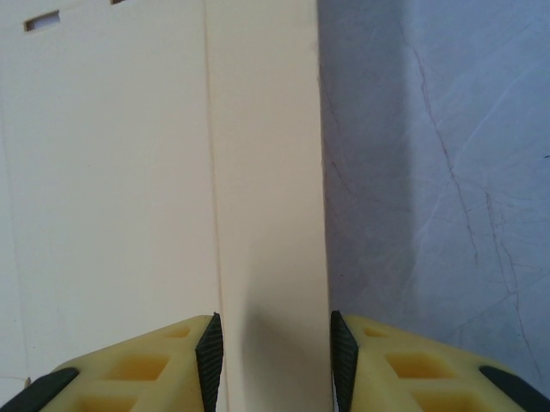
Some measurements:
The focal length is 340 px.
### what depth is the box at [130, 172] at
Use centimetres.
12.5 cm from the camera.

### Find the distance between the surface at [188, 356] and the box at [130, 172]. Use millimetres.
My estimate is 81 mm.

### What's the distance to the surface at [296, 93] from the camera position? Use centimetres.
That's 8.9 cm.

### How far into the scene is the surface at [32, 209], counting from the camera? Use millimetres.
Approximately 140 mm.

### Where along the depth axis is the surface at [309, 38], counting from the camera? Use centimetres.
The surface at [309, 38] sits about 8.5 cm away.

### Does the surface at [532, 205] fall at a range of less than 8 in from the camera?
Yes

